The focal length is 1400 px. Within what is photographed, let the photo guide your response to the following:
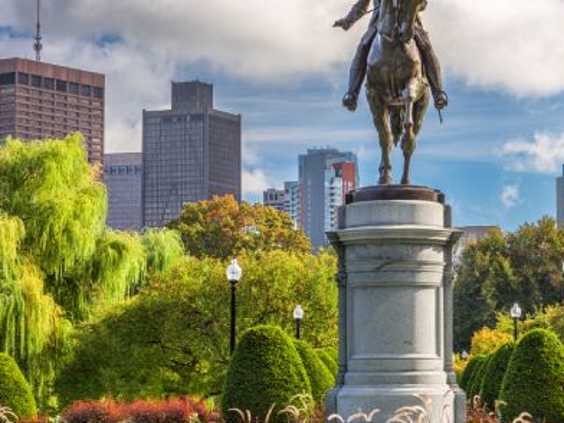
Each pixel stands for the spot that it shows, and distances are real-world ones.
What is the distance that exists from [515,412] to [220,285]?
14275 mm

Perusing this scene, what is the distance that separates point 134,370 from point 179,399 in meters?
3.84

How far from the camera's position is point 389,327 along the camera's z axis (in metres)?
18.8

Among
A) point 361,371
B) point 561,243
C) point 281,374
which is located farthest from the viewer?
point 561,243

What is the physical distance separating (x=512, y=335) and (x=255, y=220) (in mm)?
31371

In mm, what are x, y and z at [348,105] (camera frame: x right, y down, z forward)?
(983, -1556, 20556)

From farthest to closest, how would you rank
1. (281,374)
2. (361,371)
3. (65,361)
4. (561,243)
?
(561,243) > (65,361) > (281,374) > (361,371)

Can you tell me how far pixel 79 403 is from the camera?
32.0 metres

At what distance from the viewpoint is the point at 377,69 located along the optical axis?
66.1 feet

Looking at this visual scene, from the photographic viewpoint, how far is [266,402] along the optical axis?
88.8ft

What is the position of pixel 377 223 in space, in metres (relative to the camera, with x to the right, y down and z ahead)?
(1.31, 0.17, 19.08)

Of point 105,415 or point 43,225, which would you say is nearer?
point 105,415

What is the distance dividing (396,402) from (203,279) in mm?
22899

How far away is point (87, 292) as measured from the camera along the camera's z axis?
130ft

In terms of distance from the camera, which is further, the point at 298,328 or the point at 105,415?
the point at 298,328

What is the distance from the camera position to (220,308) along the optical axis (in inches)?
1600

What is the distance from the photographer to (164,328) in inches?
1571

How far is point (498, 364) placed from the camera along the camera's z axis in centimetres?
3319

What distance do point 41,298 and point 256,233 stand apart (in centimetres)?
4306

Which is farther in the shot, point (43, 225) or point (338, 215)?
point (43, 225)

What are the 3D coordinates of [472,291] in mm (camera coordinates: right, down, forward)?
(10066, 4227, 73461)

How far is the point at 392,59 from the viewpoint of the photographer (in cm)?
2001

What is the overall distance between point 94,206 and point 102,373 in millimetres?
4610
